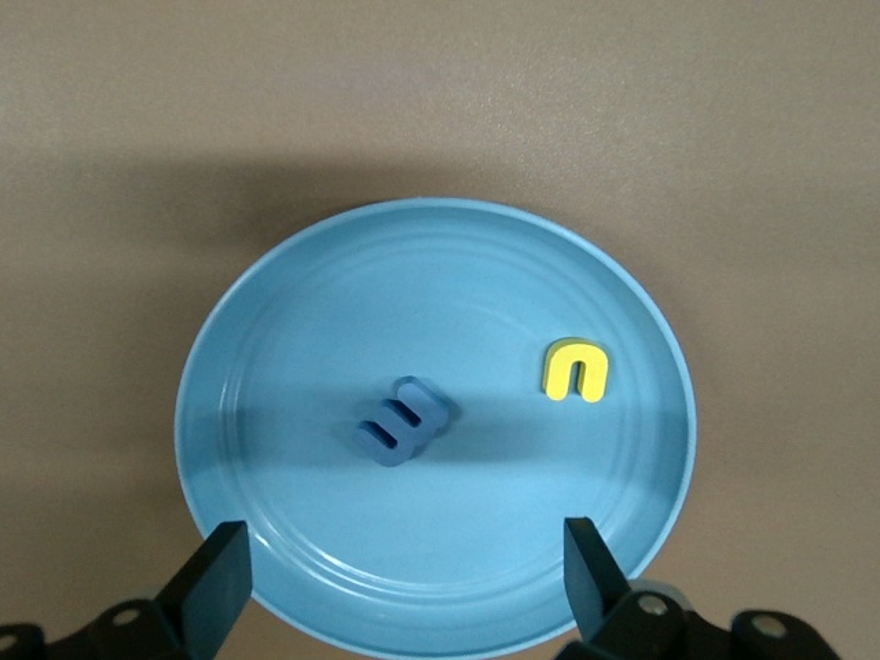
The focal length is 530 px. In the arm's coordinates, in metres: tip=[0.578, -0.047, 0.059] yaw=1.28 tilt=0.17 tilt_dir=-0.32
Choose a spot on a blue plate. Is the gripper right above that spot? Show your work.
Blue plate: at (426, 557)
Spot straight below the gripper: (415, 442)
Error right in the image ~ 0.004 m
Error up in the image ~ -0.061 m
Image right, in the arm's axes = (cos(yaw), sin(yaw)) = (cos(1.28), sin(1.28)) = (0.287, 0.958)
Image up, in the arm's axes = (-sin(yaw), cos(yaw)) = (-0.958, 0.287)
Move = error right * image right + error up * image up = 0.004 * (0.287, 0.958) + (-0.061) * (-0.958, 0.287) = (0.060, -0.014) m
New position = tip + move = (0.578, -0.047) + (0.060, -0.014) = (0.638, -0.061) m
Length of the move = sqrt(0.060**2 + (-0.014)**2) = 0.062 m
Lined up (within 0.02 m)? 0.062 >= 0.02, so no
